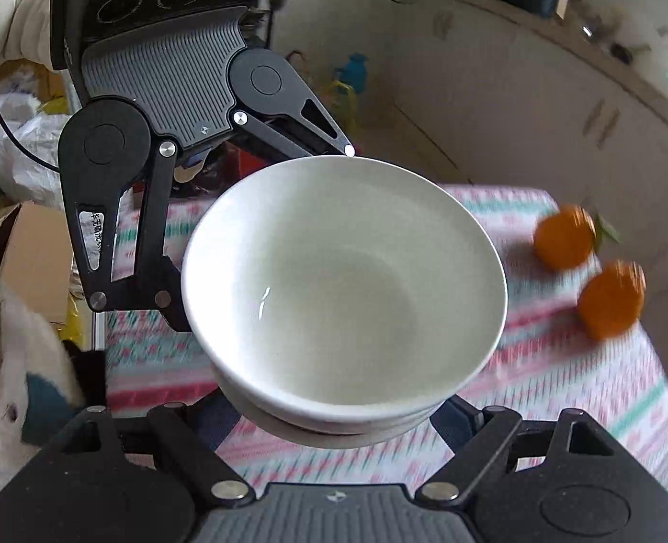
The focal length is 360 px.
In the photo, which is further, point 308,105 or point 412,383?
point 308,105

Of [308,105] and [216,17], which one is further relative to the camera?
[308,105]

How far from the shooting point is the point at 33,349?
8.83 inches

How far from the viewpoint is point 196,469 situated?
5.9 cm

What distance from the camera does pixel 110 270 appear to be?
0.390 feet

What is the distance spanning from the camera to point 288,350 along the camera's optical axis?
133 mm

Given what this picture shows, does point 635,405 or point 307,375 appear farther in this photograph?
point 635,405

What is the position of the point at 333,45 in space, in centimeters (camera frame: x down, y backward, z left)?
(-113.8, -153.6, 0.5)

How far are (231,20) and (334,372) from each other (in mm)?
170

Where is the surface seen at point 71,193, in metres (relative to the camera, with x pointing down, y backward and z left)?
(-0.033, -0.107, 0.100)

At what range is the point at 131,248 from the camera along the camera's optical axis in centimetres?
29.0

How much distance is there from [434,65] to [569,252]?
1.370 metres

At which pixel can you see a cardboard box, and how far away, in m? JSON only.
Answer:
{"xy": [37, 259], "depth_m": 0.569}

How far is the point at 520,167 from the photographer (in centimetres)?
108.5

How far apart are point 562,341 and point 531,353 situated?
0.176ft

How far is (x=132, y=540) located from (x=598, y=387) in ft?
1.313

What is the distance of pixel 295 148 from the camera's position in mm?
172

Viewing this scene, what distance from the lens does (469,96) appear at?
1.230m
